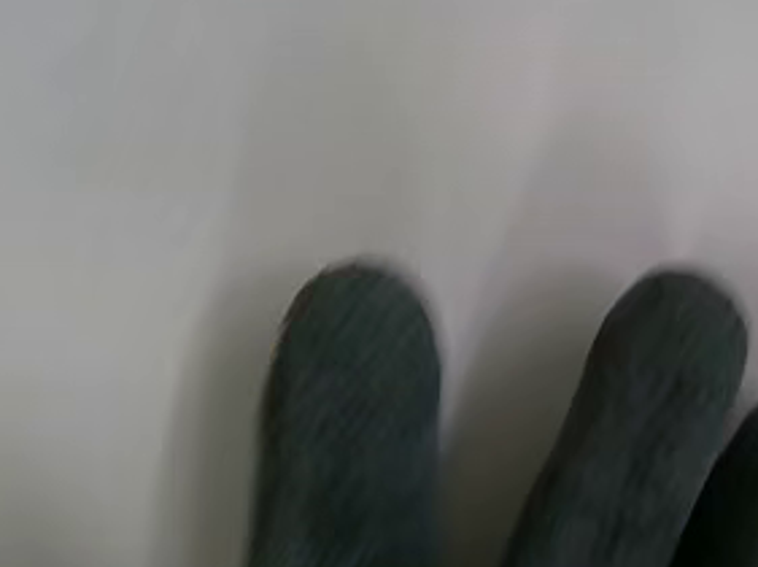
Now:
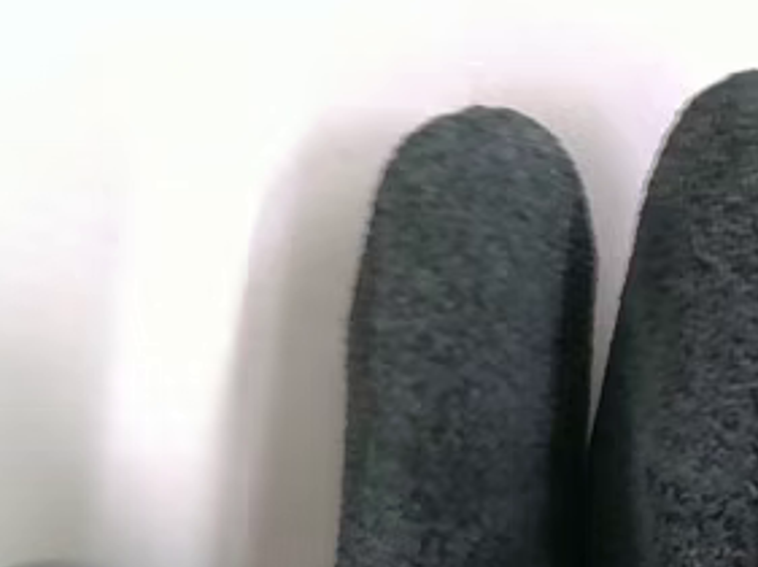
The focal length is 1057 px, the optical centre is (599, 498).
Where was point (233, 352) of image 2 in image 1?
[170, 426]
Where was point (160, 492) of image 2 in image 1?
[106, 536]
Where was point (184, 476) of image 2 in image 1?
[126, 523]
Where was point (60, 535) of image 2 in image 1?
out of view
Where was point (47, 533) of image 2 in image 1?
out of view
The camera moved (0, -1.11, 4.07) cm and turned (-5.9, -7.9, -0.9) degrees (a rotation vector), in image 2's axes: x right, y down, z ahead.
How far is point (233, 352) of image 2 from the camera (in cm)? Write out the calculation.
Match in image 1: (170, 426)
Lens distortion: small
Corrected for the turn = (170, 426) rotated by (5.9, 7.9, 0.9) degrees = (330, 316)
Disparity in x = 330 - 233 = 97 px
Pixels from centre = 330 - 599 = -269 px
Depth = (focal length * move right - pixels from centre * move ahead) / disparity = (1057 * 0 - (-269) * 4.07) / 97 = (0 - (-1094.83)) / 97 = 1094.83 / 97 = 11.3 cm
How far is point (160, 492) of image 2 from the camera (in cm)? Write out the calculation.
Match in image 1: (106, 536)
Lens distortion: small
Corrected for the turn = (106, 536) rotated by (5.9, 7.9, 0.9) degrees = (273, 421)
Disparity in x = 273 - 160 = 113 px
Pixels from centre = 273 - 599 = -326 px
Depth = (focal length * move right - pixels from centre * move ahead) / disparity = (1057 * 0 - (-326) * 4.07) / 113 = (0 - (-1326.82)) / 113 = 1326.82 / 113 = 11.7 cm
